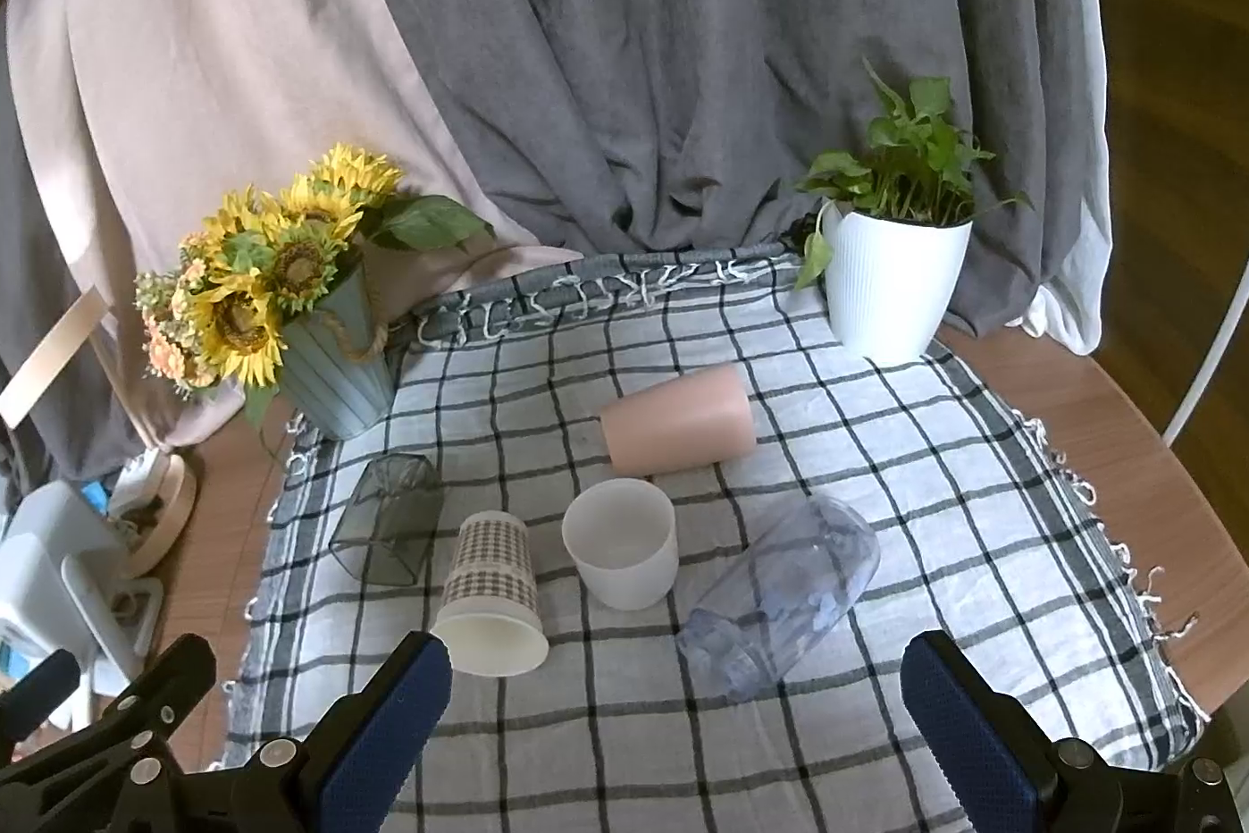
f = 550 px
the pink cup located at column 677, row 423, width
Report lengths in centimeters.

7

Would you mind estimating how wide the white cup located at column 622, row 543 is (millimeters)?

67

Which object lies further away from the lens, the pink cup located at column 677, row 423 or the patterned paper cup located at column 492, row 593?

pink cup

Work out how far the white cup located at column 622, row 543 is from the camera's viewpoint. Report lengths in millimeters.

325

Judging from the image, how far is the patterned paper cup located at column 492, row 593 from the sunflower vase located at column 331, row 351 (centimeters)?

31

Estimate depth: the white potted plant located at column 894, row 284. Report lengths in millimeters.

440

